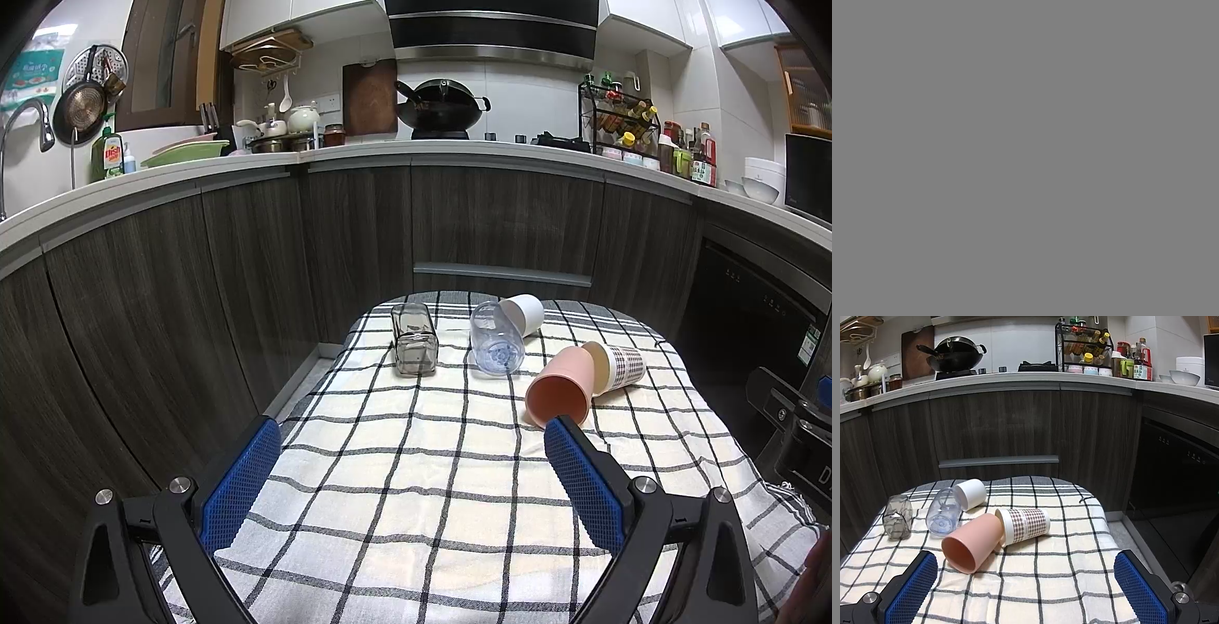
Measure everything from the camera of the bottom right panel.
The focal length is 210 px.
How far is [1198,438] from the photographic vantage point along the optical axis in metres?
0.538

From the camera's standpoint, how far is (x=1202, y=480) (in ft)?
1.732

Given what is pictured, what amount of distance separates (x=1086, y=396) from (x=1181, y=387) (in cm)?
44.0

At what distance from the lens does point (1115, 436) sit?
3.211ft

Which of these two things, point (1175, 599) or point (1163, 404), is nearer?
point (1175, 599)

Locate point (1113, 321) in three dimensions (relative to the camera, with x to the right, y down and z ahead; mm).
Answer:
(565, -1028, 1120)

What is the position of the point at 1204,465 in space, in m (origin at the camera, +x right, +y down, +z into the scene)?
(0.566, -0.034, 0.520)

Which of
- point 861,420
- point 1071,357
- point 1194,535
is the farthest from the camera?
point 1071,357

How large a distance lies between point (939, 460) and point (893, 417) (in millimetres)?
332

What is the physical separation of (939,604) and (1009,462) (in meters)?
0.787

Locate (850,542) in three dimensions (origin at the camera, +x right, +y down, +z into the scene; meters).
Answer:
(-0.814, 0.301, 0.663)

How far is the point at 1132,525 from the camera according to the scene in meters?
1.025

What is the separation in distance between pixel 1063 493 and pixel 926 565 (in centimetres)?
50.0

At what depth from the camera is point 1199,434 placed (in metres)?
0.534

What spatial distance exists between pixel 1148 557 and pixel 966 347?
1383 millimetres

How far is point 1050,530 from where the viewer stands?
42.5 centimetres

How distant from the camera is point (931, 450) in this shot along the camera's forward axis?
0.958m

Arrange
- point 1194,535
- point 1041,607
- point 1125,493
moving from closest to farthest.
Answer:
point 1041,607
point 1194,535
point 1125,493

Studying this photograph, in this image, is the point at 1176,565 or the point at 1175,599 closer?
the point at 1175,599

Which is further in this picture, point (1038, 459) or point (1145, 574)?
point (1038, 459)

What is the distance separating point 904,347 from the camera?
1178 millimetres

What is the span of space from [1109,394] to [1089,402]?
11.1cm

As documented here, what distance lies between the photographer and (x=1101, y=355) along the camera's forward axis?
1.157 m
